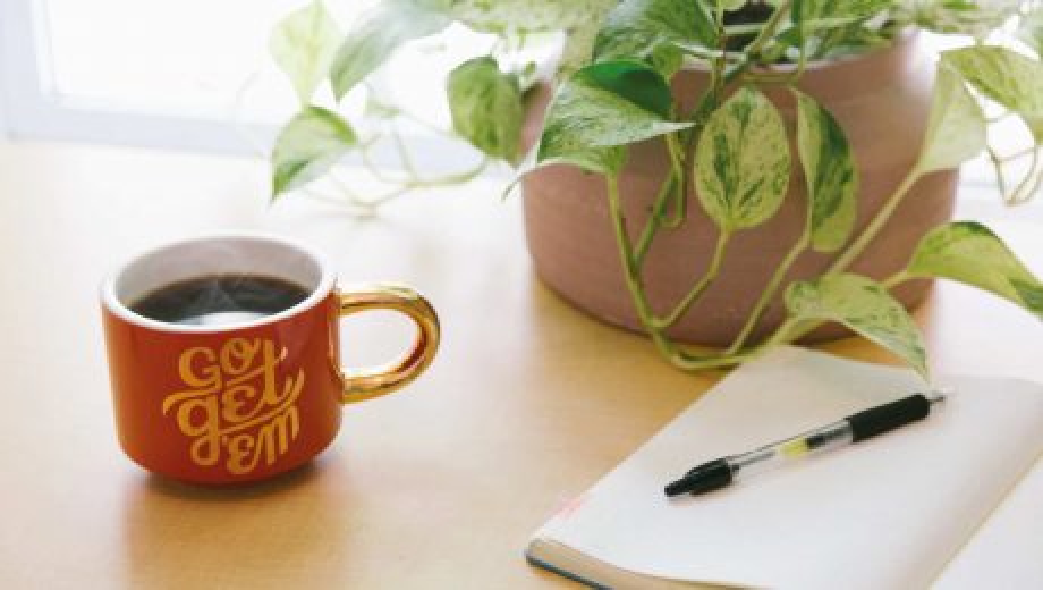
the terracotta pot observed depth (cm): 99.1
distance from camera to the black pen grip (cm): 94.7
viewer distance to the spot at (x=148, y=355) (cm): 88.0
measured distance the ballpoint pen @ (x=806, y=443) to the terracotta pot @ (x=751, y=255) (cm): 9.7
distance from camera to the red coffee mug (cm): 88.3
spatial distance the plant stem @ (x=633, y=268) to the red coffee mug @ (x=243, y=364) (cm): 19.4
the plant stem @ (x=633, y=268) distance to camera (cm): 99.4
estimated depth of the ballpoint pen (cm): 93.4
